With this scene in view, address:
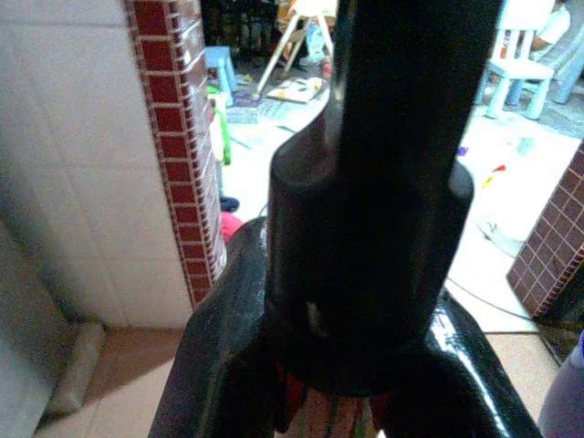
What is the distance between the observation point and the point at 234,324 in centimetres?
6.0

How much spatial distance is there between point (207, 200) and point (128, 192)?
0.502ft

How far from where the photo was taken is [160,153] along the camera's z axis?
670 millimetres

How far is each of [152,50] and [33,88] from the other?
0.220 metres

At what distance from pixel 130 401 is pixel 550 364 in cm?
103.1

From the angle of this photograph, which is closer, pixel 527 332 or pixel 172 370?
pixel 172 370

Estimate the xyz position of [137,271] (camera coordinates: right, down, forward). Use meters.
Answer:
(-0.366, 0.125, 0.863)

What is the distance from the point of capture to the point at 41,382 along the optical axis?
0.744 m

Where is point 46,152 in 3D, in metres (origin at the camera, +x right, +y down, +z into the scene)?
(-0.454, -0.119, 0.678)

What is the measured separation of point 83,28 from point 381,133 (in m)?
0.656

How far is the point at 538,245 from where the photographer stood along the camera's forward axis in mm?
1020

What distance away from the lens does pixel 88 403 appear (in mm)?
841

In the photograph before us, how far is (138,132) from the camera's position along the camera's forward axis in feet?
2.132

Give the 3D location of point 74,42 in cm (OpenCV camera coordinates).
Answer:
(-33.4, -26.6, 56.3)

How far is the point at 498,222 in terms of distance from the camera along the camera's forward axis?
1299 mm

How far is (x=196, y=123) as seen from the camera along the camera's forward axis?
664mm

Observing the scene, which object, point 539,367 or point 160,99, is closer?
point 160,99

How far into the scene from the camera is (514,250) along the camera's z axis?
1.223 m

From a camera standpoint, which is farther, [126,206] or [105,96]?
[126,206]

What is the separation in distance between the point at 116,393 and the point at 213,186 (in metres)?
0.532

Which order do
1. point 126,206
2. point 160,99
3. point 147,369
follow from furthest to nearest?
point 147,369 → point 126,206 → point 160,99

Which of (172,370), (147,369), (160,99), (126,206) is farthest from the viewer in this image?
(147,369)

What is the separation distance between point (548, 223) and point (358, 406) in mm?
1141
